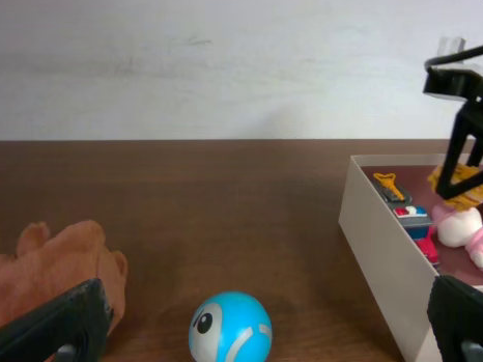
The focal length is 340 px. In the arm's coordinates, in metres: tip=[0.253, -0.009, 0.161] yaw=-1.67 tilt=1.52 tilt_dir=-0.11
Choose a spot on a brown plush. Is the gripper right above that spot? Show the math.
Brown plush: at (9, 283)
Spot straight below the gripper: below the picture
Offset right in the picture ≈ -0.170 m
Offset up in the picture ≈ 0.093 m
Picture right, in the arm's axes = (cos(yaw), sin(yaw)) = (cos(-1.67), sin(-1.67)) = (-0.099, -0.995)
Picture up, in the arm's axes = (-sin(yaw), cos(yaw)) = (0.995, -0.099)
Move = offset right × picture right + offset up × picture up = -0.170 × (-0.099, -0.995) + 0.093 × (0.995, -0.099) = (0.109, 0.160) m
Goal = tip + move = (0.253, -0.009) + (0.109, 0.160) = (0.362, 0.151) m
Distance to move = √(0.109² + 0.160²) = 0.194 m
Lined up (within 0.02 m)? 0.194 ≥ 0.02, so no
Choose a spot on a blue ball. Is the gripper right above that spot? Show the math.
Blue ball: at (231, 324)
Spot straight below the gripper: below the picture
Offset right in the picture ≈ -0.020 m
Offset up in the picture ≈ 0.078 m
Picture right, in the arm's axes = (cos(yaw), sin(yaw)) = (cos(-1.67), sin(-1.67)) = (-0.099, -0.995)
Picture up, in the arm's axes = (-sin(yaw), cos(yaw)) = (0.995, -0.099)
Move = offset right × picture right + offset up × picture up = -0.020 × (-0.099, -0.995) + 0.078 × (0.995, -0.099) = (0.080, 0.012) m
Goal = tip + move = (0.253, -0.009) + (0.080, 0.012) = (0.333, 0.003) m
Distance to move = √(0.080² + 0.012²) = 0.081 m
Lined up (within 0.02 m)? 0.081 ≥ 0.02, so no
